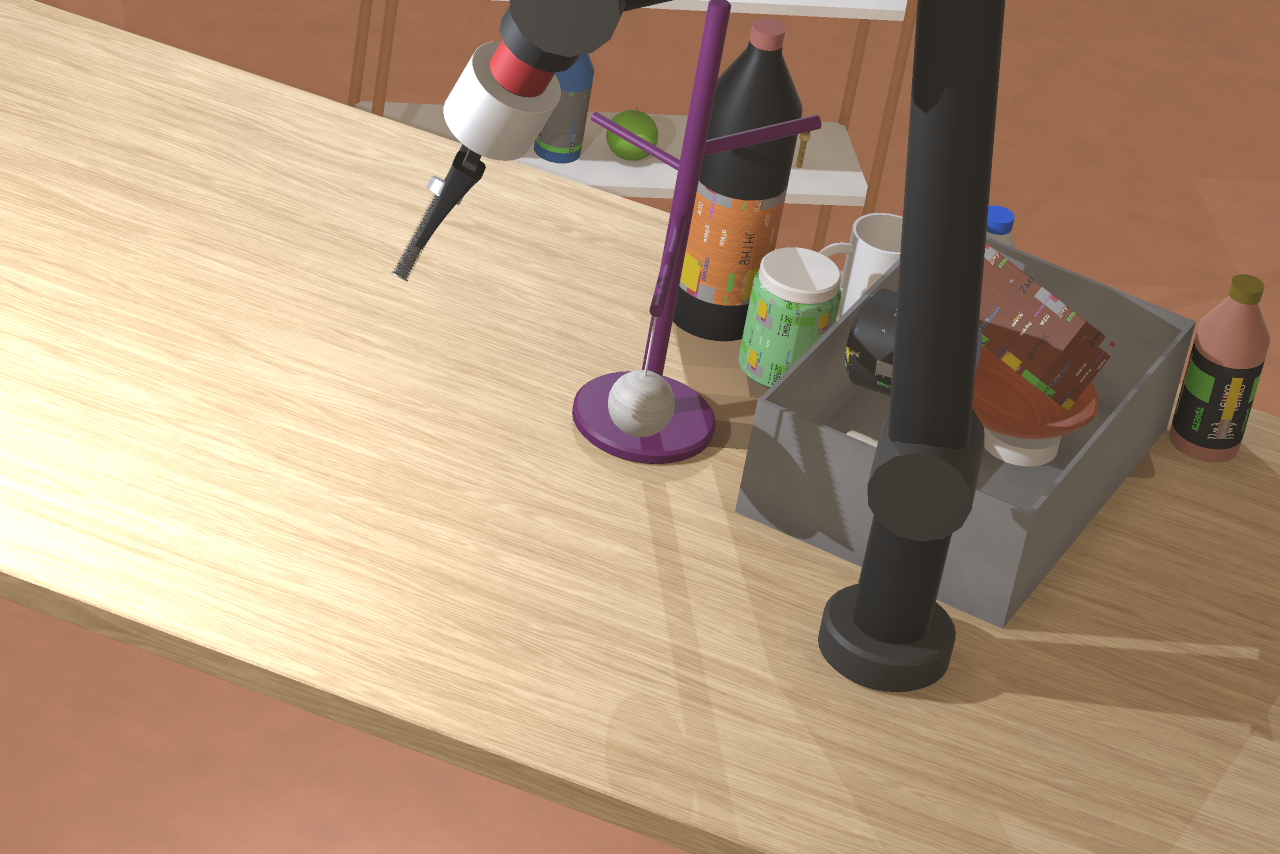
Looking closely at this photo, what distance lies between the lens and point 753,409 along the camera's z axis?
3.781m

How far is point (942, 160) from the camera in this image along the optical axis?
3.208 meters

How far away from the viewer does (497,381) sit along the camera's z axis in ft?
12.326

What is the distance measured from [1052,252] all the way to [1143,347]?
6.452 feet

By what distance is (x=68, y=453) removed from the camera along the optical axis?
11.719 ft

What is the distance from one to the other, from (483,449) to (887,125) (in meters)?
1.648

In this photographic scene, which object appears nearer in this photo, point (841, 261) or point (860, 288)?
point (860, 288)

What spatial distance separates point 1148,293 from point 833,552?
2.197 meters

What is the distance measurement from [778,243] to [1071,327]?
6.619 ft

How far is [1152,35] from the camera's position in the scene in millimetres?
6335

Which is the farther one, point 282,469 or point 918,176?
point 282,469

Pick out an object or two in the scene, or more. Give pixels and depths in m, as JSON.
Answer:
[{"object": "jar", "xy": [787, 311], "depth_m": 3.756}, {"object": "ball", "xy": [641, 403], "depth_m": 3.504}]

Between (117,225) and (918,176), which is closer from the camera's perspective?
(918,176)

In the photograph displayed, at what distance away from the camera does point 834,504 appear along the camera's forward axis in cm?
359.2

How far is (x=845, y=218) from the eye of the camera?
5770 millimetres

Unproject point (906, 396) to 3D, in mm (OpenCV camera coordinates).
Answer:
(213, -24, 3338)

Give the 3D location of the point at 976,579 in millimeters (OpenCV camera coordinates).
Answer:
(287, 130, 3556)

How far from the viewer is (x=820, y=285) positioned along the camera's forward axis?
3758 mm
